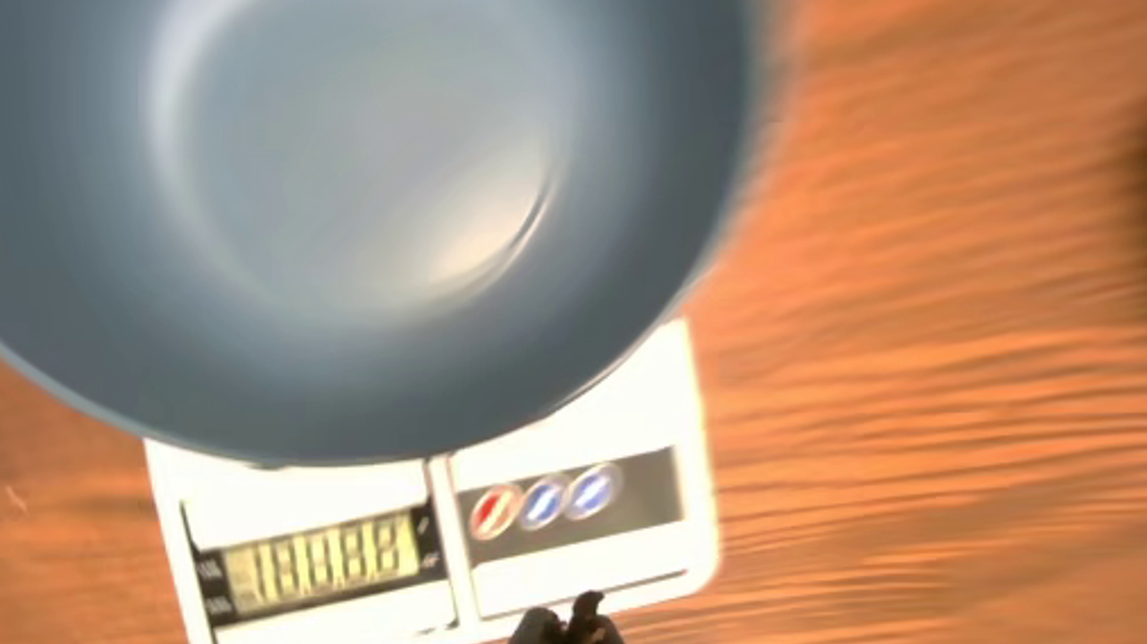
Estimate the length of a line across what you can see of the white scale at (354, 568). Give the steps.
Physical size: about 15.4 cm
Edges: (175, 575), (705, 453)
Size in the image = sqrt((705 - 175)^2 + (575 - 453)^2) = 544 px
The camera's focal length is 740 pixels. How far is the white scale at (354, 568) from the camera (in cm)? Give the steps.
Depth = focal length * physical size / size in the image = 740 * 15.4 / 544 = 20.9 cm
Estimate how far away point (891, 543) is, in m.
0.249
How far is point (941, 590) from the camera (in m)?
0.251
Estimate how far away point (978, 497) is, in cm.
25.4
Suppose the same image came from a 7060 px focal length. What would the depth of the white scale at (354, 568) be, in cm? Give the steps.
Depth = focal length * physical size / size in the image = 7060 * 15.4 / 544 = 199.9 cm
